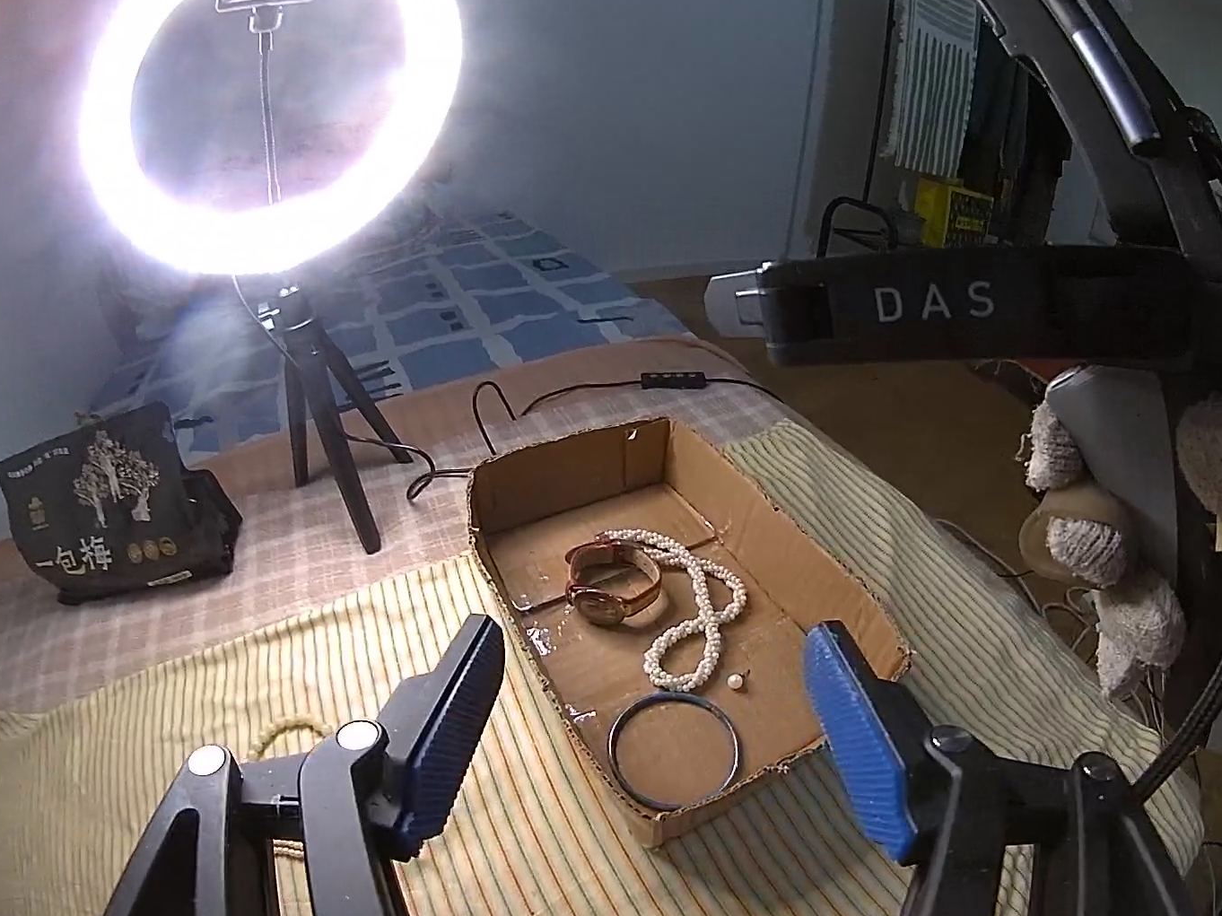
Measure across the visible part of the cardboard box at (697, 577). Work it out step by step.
True size ≈ 18.0 cm
Edges: (542, 675), (790, 519)
Size in pixels = √((790 − 542)² + (675 − 519)²) = 293 px
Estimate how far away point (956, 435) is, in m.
1.210
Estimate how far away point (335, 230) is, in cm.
29.3
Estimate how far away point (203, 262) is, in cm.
24.7
